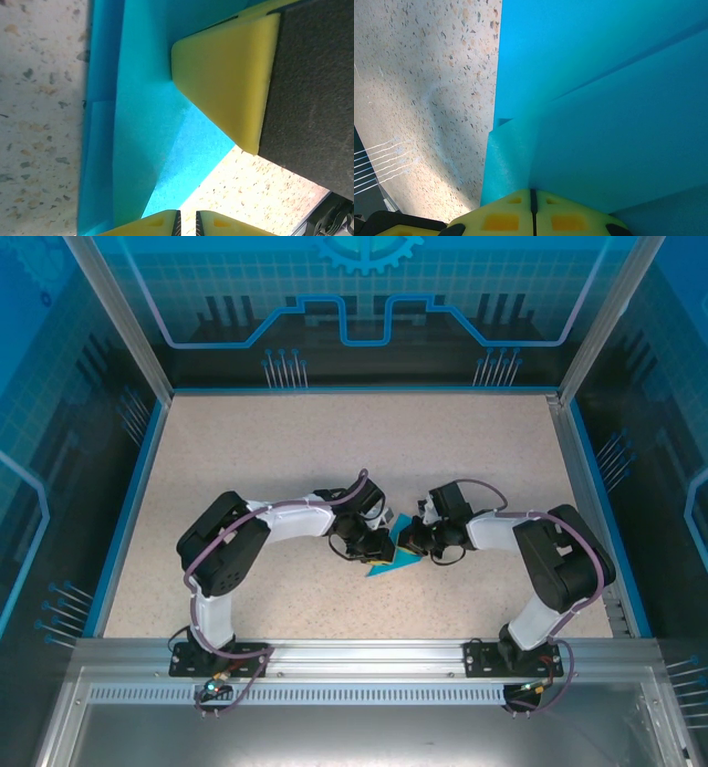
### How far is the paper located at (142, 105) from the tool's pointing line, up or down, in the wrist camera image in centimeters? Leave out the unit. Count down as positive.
-4

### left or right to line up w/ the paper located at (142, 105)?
left

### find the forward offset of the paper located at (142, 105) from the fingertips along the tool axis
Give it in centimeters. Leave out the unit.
1

